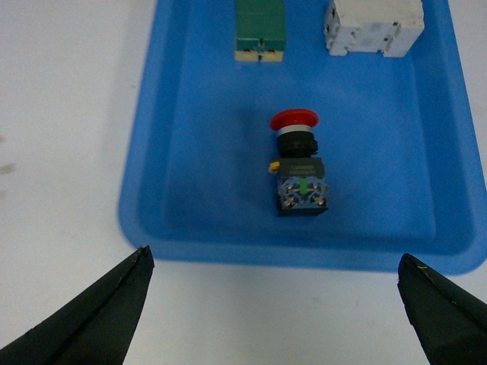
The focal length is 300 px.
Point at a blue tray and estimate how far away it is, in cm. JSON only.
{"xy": [198, 175], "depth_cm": 25.2}
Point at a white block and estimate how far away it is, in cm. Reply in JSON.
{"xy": [373, 26], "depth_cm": 26.5}
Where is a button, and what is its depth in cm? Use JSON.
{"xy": [298, 163], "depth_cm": 22.0}
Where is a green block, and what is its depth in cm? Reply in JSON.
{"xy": [259, 31], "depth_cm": 26.7}
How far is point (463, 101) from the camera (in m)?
0.243
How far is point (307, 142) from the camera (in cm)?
22.6
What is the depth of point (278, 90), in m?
0.279
